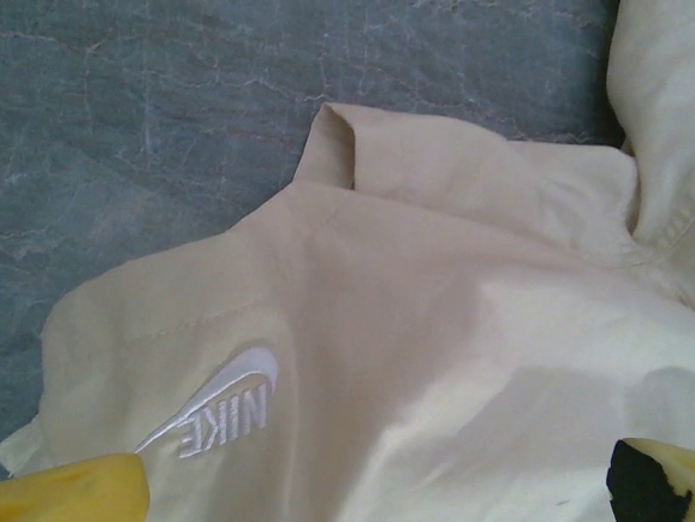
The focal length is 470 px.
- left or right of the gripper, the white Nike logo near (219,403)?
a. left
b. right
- a
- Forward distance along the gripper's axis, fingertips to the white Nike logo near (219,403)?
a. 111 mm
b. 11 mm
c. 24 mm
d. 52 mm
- d
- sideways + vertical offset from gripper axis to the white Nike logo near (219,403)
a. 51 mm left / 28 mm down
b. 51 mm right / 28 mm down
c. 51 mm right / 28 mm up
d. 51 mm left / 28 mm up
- a
